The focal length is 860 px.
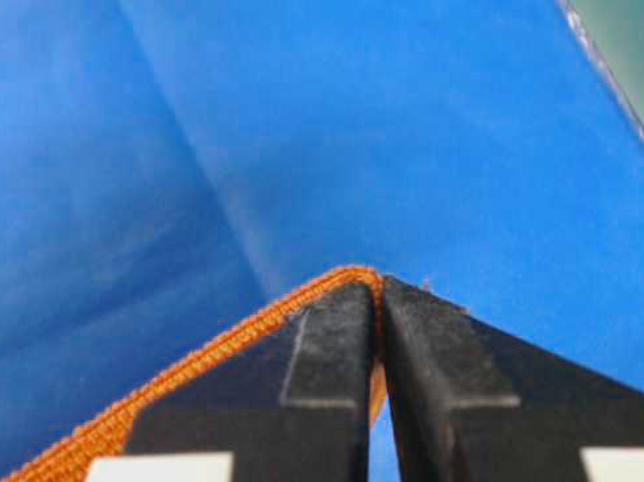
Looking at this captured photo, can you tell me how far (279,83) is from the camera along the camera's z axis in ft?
1.066

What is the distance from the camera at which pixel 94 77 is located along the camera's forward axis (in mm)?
315

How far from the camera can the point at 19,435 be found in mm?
275

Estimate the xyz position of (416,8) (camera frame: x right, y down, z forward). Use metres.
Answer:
(0.038, -0.093, 0.343)

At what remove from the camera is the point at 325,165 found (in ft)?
1.040

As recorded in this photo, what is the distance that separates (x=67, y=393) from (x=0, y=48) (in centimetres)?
12.8

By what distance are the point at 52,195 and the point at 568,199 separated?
0.189 m

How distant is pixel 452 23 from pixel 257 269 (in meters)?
0.129

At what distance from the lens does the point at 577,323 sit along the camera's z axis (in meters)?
0.311

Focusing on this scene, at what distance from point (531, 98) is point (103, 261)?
17.5 cm

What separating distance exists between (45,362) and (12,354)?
0.011 meters

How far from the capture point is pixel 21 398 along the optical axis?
27.8 centimetres

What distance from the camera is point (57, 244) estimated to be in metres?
0.294

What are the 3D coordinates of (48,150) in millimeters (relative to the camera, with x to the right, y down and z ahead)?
(-96, -32, 304)

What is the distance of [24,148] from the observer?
30.3 centimetres

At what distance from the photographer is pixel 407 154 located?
32.3 centimetres

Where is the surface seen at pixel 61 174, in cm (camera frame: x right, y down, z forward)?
(-9.1, -2.3, 30.2)

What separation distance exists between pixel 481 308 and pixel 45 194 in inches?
6.26
